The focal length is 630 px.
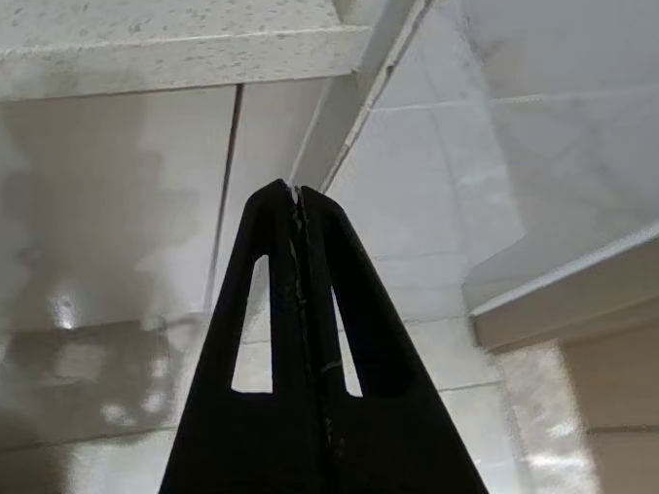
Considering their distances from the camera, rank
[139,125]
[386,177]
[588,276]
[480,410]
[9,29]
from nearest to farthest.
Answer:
[9,29] → [139,125] → [386,177] → [588,276] → [480,410]

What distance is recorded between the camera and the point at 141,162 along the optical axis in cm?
41.3

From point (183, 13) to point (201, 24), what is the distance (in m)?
0.01

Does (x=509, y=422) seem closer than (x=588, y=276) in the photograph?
No

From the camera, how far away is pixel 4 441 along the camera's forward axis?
943 mm

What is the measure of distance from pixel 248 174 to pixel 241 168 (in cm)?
1.2

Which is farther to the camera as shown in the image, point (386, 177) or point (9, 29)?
point (386, 177)

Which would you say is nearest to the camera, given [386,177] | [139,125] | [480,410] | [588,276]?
[139,125]

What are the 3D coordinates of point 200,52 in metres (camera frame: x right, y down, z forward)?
(-0.060, -0.090, 0.282)

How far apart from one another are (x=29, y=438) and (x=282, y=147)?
78.4 centimetres

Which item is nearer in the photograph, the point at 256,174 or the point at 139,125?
the point at 139,125

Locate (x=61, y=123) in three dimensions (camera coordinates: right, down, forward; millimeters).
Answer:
(-153, -71, 338)

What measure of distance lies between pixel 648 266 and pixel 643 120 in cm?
40.1

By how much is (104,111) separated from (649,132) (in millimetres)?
364

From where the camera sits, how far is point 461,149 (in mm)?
432

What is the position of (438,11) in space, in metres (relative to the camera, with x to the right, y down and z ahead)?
(0.044, -0.097, 0.264)

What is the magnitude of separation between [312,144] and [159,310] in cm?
60.2

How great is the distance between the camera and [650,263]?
2.557 feet

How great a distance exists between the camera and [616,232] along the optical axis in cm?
76.5

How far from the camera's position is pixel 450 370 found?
1.13 m

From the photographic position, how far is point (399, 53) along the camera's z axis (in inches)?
11.34

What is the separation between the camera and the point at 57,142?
0.36 meters

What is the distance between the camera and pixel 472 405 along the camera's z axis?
1.13 metres
